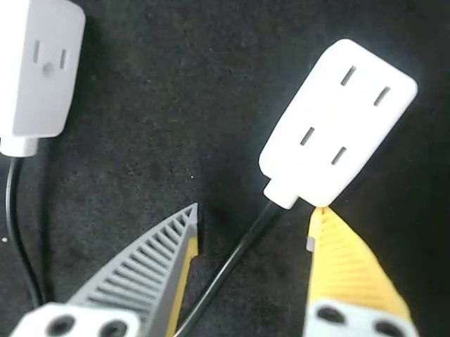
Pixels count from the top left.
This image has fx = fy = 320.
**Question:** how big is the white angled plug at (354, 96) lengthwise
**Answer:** 0.057 metres

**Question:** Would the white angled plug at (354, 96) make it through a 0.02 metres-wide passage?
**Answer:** no

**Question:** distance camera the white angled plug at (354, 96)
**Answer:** 0.100 metres

